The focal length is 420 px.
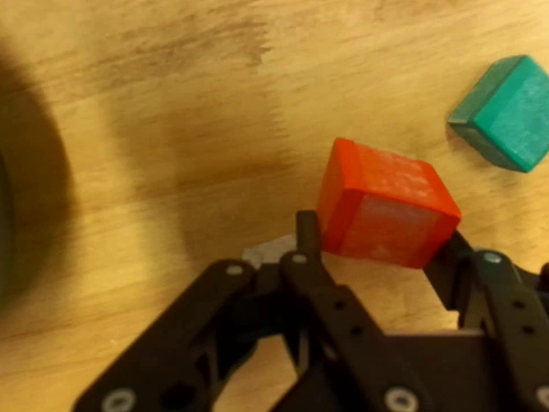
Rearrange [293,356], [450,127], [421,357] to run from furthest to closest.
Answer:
1. [450,127]
2. [293,356]
3. [421,357]

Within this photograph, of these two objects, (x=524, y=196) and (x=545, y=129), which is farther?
(x=524, y=196)

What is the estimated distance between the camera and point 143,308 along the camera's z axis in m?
0.206

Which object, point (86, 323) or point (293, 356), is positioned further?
point (86, 323)

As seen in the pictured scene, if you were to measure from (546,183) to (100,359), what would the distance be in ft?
0.766

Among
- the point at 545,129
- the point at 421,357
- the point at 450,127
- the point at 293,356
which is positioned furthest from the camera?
the point at 450,127

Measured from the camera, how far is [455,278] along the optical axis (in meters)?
0.131

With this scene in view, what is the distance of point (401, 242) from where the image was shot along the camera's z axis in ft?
0.470

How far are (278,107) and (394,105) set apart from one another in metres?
0.053

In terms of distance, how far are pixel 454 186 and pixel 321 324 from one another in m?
0.136

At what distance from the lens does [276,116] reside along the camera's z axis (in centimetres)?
18.9

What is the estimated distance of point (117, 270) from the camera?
202mm

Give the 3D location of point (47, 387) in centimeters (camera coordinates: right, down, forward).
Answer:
(-11.1, 8.9, 21.2)

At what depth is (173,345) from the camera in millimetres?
90

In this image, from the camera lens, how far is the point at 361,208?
0.447 ft

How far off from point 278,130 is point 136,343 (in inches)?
4.78

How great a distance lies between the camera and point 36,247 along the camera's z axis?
0.651ft

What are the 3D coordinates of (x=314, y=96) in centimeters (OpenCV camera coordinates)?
(1.8, -4.9, 18.7)

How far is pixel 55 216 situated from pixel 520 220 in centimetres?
22.0

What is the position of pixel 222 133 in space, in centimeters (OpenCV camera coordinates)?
(-2.3, -3.2, 19.0)

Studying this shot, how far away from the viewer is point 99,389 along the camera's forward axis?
0.260 ft

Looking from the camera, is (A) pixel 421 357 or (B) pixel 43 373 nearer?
(A) pixel 421 357

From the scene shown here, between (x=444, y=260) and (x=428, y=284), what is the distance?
2.81 inches
